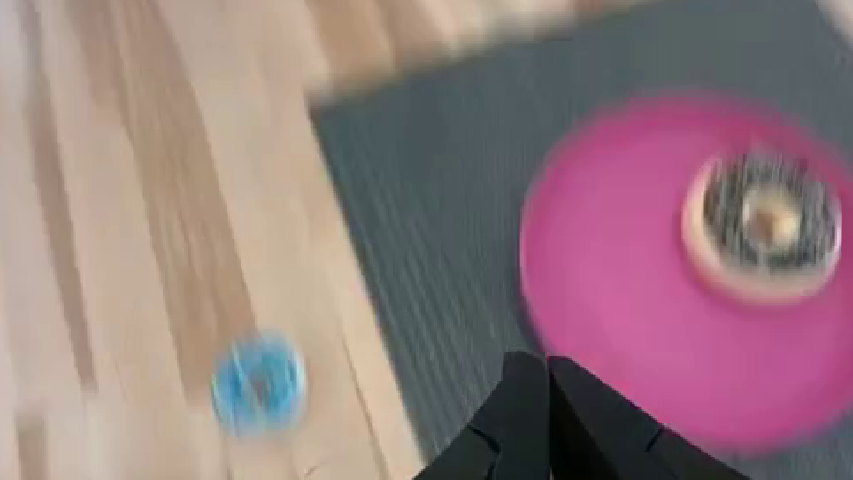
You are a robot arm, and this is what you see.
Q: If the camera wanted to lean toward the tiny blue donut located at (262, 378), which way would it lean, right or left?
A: left
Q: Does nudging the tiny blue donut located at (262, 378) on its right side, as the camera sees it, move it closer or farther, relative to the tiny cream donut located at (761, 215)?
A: farther
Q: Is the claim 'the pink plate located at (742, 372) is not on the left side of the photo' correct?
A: yes
